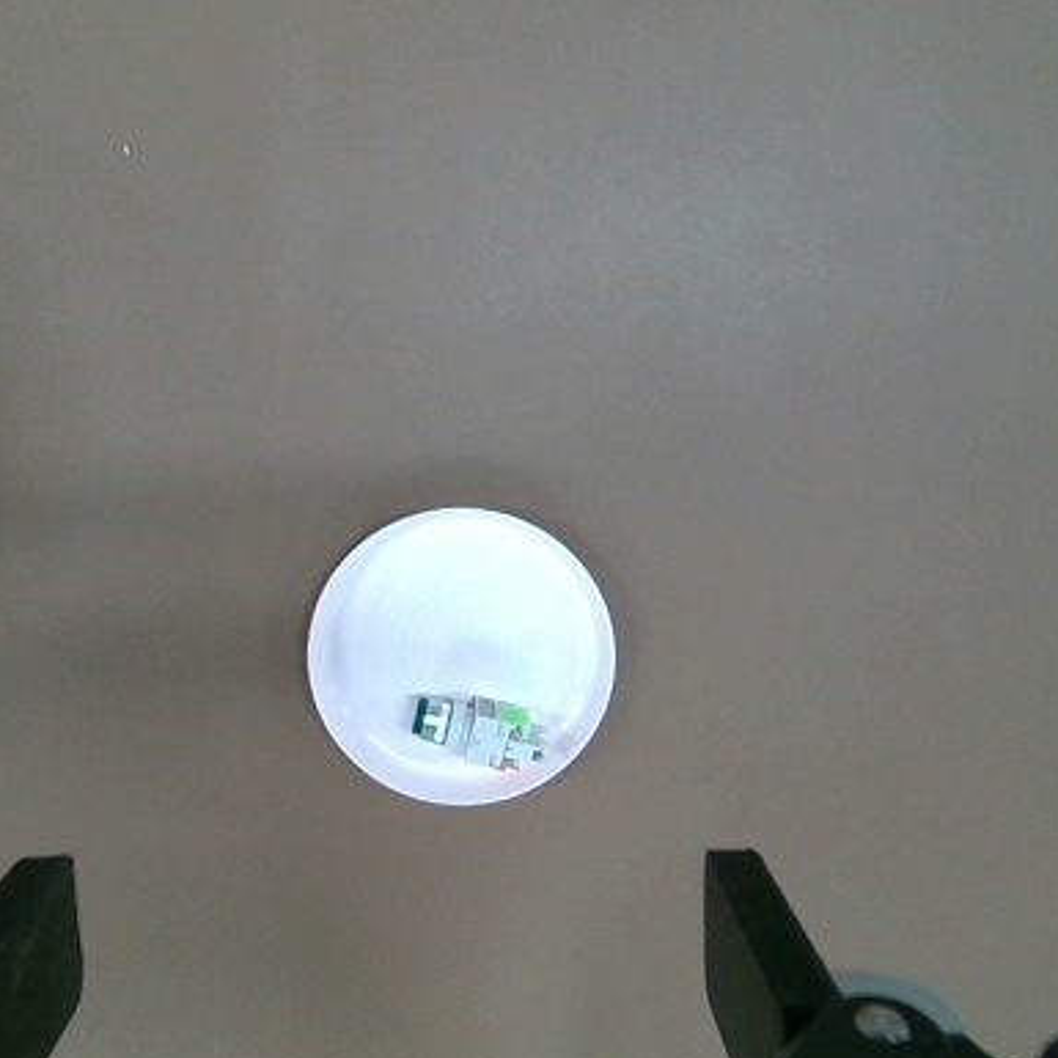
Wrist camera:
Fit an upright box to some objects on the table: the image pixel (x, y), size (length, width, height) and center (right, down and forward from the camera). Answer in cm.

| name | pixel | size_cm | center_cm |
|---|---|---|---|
| white round plate | [441, 600] | [17.9, 17.9, 1.7] | [-4.1, 7.8, 65.1] |

